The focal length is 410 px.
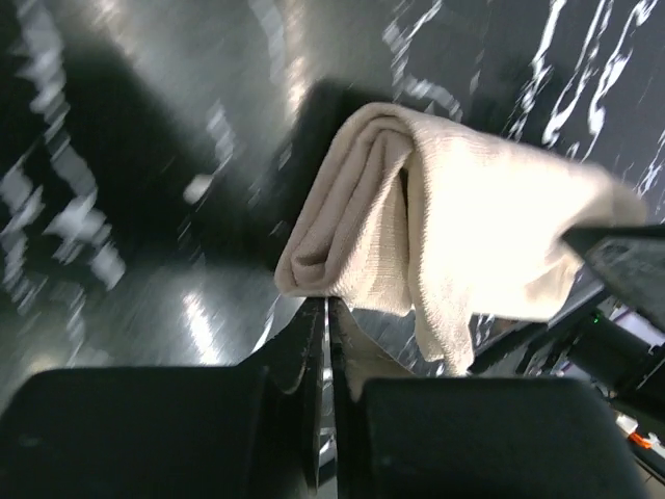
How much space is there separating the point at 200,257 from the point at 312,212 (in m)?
0.039

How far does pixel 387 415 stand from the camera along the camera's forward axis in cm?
3.2

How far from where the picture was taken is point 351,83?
0.412 ft

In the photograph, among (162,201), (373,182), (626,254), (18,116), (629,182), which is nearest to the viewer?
(18,116)

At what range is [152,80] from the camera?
9.4 centimetres

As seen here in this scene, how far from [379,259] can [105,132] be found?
0.310 feet

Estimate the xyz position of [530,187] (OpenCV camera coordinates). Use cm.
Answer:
(9.3, -3.1, 19.0)

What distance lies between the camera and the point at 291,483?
6.1cm

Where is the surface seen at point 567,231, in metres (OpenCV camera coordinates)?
(0.136, -0.013, 0.234)

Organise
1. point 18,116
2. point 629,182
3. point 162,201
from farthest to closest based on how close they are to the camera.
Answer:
point 629,182, point 162,201, point 18,116

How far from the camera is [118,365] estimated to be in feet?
0.425

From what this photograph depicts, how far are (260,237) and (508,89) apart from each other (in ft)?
0.408

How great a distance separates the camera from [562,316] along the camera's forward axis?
1.352 feet

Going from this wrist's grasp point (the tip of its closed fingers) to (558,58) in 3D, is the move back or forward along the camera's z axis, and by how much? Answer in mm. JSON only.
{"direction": "forward", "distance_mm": 32}

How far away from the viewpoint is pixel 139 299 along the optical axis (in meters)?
0.121

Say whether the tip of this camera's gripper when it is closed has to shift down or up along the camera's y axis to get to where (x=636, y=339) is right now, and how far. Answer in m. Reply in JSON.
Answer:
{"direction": "down", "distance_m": 0.068}

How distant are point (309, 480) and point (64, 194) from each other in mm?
84

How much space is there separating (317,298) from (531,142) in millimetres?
144

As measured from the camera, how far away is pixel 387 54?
5.02 inches

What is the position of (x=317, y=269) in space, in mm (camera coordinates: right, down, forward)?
(-6, 6, 139)

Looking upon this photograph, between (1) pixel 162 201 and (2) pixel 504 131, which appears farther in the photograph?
(2) pixel 504 131

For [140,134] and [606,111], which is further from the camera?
[606,111]

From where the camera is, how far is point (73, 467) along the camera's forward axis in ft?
0.096

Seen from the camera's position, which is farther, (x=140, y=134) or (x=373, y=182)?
(x=373, y=182)

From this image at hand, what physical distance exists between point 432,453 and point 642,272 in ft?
0.837

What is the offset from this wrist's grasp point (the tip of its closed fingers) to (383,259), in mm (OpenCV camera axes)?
(20, -17, 2)

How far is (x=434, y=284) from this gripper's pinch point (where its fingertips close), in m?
0.046
